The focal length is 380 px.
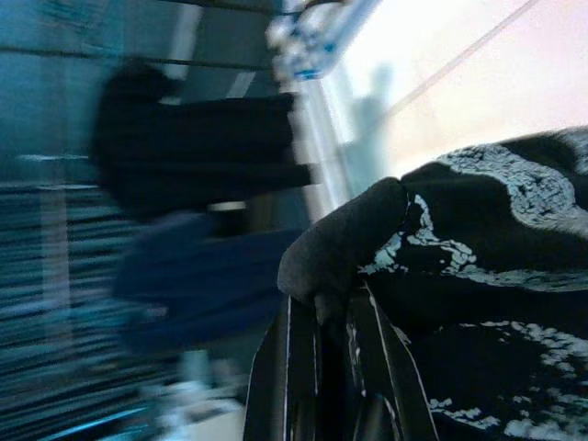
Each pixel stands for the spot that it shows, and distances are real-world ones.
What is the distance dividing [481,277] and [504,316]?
0.053 feet

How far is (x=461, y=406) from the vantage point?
102mm

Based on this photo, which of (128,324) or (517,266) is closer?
(517,266)

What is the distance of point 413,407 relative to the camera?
2.62 inches

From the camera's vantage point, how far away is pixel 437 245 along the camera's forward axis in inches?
4.20

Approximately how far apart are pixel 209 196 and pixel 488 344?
89.9 centimetres

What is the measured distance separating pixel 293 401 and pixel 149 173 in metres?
0.914

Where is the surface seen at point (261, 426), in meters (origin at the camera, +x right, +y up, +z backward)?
(-0.006, -0.035, -0.063)

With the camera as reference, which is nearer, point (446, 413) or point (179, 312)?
point (446, 413)

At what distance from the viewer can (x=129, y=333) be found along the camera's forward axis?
825 millimetres

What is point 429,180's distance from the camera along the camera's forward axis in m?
0.123

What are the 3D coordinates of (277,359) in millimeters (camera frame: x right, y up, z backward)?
(-4, -28, -74)

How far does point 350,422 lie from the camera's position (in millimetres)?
70

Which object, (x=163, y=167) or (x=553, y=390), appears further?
(x=163, y=167)

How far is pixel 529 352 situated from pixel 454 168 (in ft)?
0.210

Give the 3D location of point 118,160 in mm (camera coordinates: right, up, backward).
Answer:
(-417, 140, -878)

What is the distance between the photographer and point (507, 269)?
0.370ft

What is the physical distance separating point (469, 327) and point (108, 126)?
36.91 inches

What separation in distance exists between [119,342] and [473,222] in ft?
2.877

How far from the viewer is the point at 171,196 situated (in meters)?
0.919

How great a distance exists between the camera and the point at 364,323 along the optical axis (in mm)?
79
